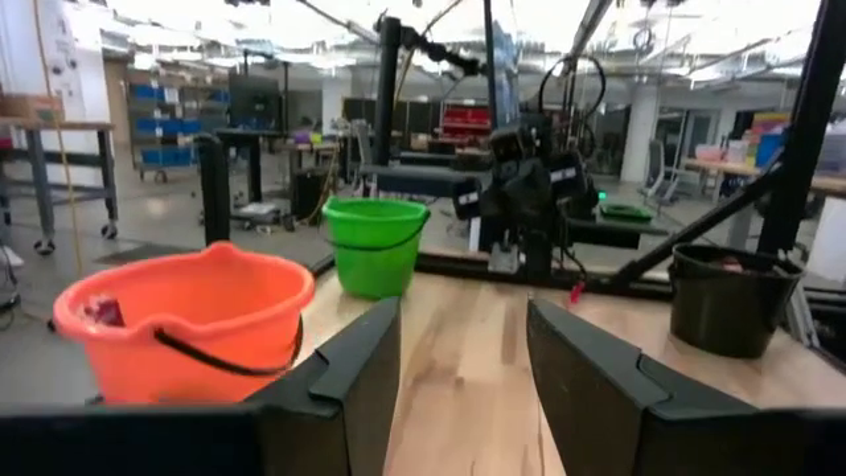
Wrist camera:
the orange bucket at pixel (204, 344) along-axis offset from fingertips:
119mm
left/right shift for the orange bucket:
142mm left
